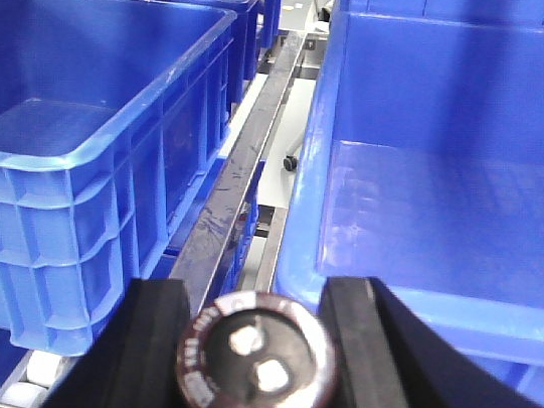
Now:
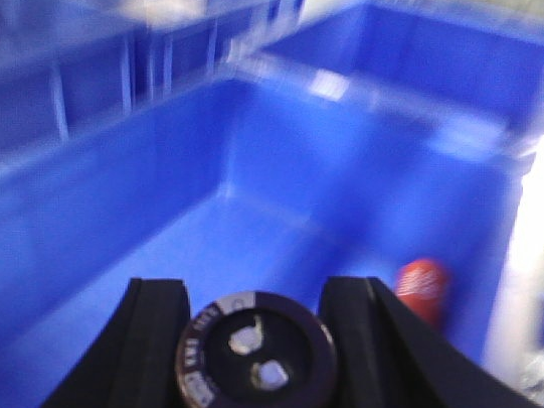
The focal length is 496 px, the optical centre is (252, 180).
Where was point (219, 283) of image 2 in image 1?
[34, 147]
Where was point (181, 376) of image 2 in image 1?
on the gripper
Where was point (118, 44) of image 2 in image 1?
out of view
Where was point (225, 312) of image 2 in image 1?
on the gripper
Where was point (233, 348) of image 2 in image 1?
moved
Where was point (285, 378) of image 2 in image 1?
moved
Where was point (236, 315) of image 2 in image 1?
on the gripper
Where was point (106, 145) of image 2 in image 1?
out of view
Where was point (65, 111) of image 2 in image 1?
out of view
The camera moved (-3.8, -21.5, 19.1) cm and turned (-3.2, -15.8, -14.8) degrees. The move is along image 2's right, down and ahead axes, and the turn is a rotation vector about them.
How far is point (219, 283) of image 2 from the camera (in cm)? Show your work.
In image 1: (34, 147)
Lens distortion: small
Corrected for the turn = (34, 147) rotated by (3.2, 15.8, 14.8) degrees = (198, 88)
Disparity in y = 88 - 283 = -195 px
Pixels from centre = 88 - 180 = -92 px
Depth = (focal length × move down - pixels from centre × move ahead) / disparity = (496 × (-21.5) - (-92) × 19.1) / (-195) = (-10664 - (-1757.2)) / (-195) = -8906.8 / (-195) = 45.7 cm
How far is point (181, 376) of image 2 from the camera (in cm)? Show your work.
In image 1: it moves with the camera, so can't triangulate
Depth by eye ≈ 8.1 cm
